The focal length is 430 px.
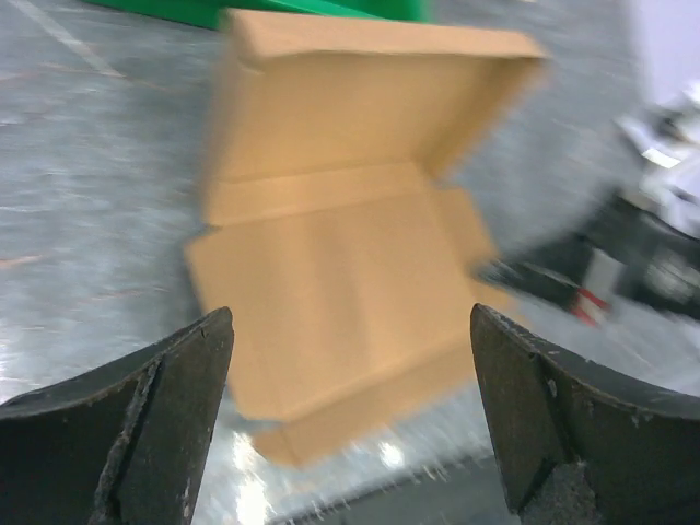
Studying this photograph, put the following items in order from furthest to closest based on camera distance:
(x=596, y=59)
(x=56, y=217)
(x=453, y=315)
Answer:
(x=596, y=59)
(x=453, y=315)
(x=56, y=217)

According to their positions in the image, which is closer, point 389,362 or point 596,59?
point 389,362

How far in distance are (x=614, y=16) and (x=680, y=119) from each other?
17.09 inches

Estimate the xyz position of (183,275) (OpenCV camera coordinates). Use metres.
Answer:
(-0.109, 0.007, 0.269)

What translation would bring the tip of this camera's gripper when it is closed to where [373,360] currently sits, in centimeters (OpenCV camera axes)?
(1.4, 4.7, 14.4)

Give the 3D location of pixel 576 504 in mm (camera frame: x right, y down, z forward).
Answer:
(41, 45, 79)

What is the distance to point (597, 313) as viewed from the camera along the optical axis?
289 millimetres

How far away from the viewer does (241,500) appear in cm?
26.9

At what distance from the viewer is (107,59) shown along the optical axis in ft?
0.860

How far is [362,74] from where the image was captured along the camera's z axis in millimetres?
226

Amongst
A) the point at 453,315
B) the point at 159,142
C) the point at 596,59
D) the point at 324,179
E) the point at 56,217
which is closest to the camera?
the point at 56,217

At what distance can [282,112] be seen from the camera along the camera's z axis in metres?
0.228

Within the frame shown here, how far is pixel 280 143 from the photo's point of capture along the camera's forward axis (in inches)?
10.03

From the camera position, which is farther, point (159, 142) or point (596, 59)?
point (596, 59)

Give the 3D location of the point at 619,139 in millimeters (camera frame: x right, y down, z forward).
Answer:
(348, -164, 562)

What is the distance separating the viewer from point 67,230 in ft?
0.789

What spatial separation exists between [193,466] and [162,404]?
28mm

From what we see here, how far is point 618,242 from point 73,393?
305mm

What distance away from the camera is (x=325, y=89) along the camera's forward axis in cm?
22.5

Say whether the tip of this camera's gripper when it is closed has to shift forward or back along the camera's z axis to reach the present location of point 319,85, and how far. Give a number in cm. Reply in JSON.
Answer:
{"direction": "forward", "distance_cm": 7.3}

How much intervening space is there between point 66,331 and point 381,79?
223 mm

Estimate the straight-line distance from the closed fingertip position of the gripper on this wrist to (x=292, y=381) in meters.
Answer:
0.130

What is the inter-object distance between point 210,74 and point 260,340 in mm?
185

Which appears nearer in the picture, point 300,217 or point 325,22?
point 325,22

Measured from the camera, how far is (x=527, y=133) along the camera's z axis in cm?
46.3

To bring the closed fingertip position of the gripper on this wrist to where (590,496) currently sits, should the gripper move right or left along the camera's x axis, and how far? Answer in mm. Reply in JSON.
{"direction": "right", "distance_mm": 43}

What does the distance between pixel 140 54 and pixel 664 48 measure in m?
0.730
